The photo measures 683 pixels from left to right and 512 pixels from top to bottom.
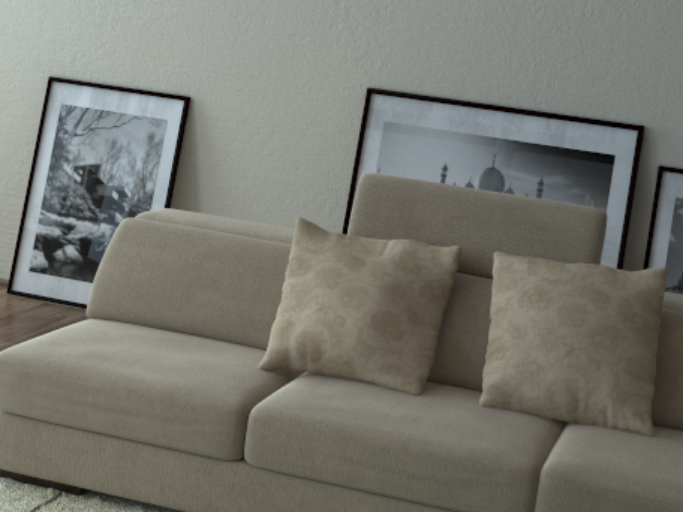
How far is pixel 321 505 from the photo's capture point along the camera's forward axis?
11.7ft

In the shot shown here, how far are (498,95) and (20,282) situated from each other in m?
2.32

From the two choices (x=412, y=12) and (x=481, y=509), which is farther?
(x=412, y=12)

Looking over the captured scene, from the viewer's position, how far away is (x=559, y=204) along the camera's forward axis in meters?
4.02

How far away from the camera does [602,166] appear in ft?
17.5

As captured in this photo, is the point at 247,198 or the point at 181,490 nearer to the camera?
the point at 181,490

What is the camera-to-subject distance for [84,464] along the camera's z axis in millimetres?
3764

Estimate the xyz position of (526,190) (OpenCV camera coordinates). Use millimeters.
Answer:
(761, -268, 5428)

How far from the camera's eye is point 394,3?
219 inches

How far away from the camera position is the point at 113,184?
19.6 feet

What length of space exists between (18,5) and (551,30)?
2.47 meters

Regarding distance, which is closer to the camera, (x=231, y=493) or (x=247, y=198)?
(x=231, y=493)

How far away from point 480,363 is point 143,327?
1.07 meters

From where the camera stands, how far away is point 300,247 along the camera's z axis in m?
4.06

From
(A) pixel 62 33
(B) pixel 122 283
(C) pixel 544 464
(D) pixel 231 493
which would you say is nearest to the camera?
(C) pixel 544 464

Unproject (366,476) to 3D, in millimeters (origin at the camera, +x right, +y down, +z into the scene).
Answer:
(66, 567, 3499)

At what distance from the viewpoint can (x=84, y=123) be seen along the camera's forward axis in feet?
19.8

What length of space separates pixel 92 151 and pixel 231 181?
66cm

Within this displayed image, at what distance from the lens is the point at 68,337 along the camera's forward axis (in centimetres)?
400

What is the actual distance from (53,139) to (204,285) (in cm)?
217

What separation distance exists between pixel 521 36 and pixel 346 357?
2.11 meters

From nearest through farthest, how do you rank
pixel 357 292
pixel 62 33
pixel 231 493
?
pixel 231 493, pixel 357 292, pixel 62 33

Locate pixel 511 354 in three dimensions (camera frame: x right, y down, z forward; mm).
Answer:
(481, 275, 3770)
